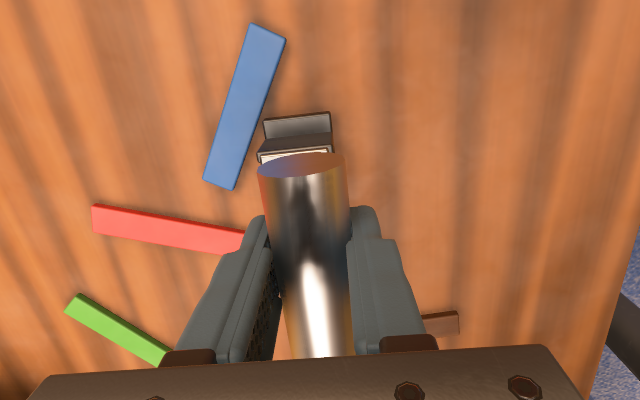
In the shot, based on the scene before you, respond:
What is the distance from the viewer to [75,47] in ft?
0.78

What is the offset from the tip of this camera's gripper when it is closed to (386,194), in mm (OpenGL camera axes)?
(56, 21, -126)

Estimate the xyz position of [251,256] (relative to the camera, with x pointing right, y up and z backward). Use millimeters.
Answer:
(-23, -19, -118)

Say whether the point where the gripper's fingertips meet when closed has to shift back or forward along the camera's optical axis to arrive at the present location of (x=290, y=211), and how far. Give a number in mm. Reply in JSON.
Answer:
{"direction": "back", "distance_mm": 39}

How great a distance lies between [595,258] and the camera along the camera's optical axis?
0.980 feet

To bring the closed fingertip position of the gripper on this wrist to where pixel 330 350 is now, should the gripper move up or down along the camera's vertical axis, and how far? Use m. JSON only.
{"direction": "down", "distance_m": 0.042}

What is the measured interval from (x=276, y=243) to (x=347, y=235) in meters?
0.03

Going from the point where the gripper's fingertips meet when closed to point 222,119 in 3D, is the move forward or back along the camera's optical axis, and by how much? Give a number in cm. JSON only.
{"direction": "forward", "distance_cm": 9.6}

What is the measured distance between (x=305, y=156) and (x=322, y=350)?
76 mm

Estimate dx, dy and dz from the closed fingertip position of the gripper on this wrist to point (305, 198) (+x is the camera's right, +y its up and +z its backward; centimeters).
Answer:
(-0.3, 1.7, 4.1)

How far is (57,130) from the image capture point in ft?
0.86

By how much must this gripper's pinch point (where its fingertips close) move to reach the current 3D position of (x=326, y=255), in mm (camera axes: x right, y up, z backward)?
(4, -3, 32)

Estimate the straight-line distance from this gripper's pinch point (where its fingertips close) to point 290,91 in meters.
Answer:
0.14

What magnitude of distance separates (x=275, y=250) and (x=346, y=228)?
0.03 metres

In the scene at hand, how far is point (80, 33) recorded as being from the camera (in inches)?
9.26

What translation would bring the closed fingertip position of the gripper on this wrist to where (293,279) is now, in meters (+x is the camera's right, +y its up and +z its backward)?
(-0.008, -0.012, 0.027)

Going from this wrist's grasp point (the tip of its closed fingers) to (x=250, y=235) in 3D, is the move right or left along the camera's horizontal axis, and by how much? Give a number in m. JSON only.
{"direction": "left", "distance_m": 0.025}

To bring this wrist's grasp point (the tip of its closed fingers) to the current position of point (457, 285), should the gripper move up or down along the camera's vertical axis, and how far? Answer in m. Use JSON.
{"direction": "down", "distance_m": 0.061}

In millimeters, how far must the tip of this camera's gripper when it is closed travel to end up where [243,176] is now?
141

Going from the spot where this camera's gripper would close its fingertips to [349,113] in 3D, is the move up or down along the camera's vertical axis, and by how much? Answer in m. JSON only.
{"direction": "up", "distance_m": 0.080}
